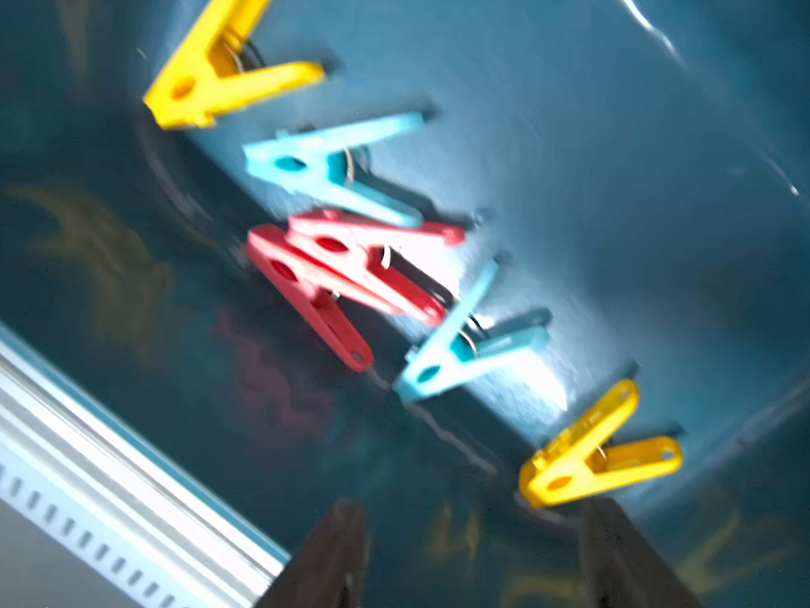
- For an observer opposite the camera and looking at it, does the yellow clothespin at (204,85) appear to the left of the red clothespin at (345,241)?
A: yes
B: no
- B: no
- Suppose someone rolled the red clothespin at (345,241) directly at the yellow clothespin at (204,85). Would it head toward the right or left of the photo?
A: right
B: left
- B: left
